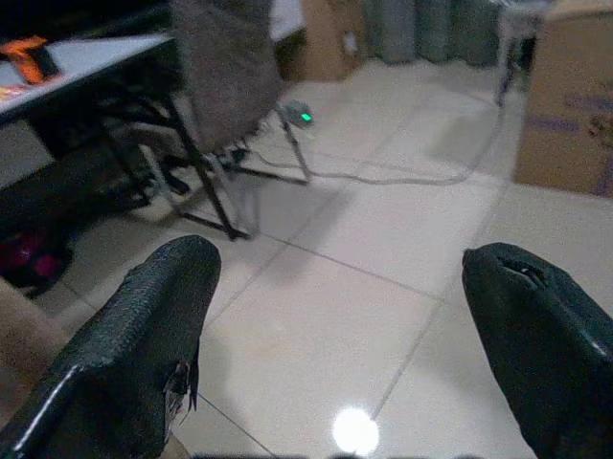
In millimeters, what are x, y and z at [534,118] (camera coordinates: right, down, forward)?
(652, -323, 1118)

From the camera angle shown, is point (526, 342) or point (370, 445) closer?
point (526, 342)

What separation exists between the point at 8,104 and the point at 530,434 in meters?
1.036

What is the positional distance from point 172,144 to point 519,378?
4.164 feet

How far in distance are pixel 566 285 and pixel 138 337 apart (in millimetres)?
76

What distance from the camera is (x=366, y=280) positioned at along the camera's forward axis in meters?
1.129

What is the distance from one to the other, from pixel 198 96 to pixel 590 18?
976 millimetres

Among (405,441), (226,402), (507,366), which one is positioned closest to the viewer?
(507,366)

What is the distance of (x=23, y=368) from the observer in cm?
51.0

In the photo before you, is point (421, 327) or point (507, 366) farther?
point (421, 327)

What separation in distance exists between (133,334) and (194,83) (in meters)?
1.076

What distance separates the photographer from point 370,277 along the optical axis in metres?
1.135

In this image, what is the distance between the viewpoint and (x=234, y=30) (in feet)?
3.369

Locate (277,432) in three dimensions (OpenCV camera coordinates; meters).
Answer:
(-0.073, 0.457, 0.872)

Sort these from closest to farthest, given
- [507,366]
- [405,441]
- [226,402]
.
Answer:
[507,366]
[405,441]
[226,402]

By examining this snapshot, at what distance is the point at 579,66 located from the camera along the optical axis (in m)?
0.972

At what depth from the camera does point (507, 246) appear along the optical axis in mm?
89

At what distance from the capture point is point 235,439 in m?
0.883

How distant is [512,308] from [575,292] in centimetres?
1.1

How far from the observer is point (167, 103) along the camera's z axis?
107.3 centimetres

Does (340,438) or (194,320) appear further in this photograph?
(340,438)

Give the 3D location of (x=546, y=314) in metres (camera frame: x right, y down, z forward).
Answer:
(0.042, 0.015, 0.068)

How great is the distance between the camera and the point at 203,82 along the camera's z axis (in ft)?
3.412
